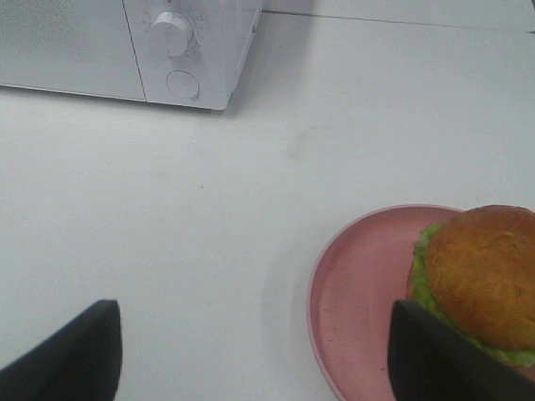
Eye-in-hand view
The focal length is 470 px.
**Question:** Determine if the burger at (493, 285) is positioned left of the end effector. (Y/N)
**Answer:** N.

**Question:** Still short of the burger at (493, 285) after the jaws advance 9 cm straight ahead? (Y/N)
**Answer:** Y.

